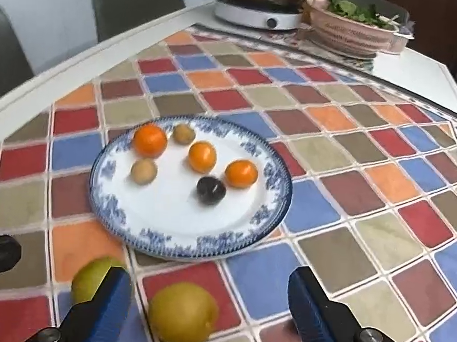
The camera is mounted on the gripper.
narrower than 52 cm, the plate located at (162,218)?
Yes.
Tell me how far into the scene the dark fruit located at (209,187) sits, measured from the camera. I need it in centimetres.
I'd estimate 31.9 cm.
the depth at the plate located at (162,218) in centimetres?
It's roughly 31.3 cm from the lens.
